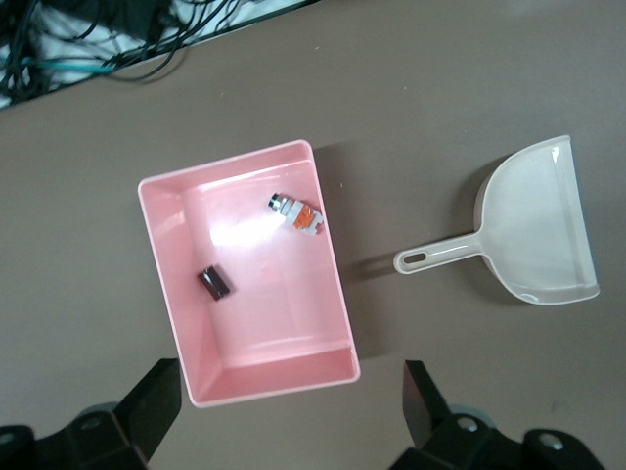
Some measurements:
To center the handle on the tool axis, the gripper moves 18 cm right and 0 cm up.
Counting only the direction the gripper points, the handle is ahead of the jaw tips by 41 cm.
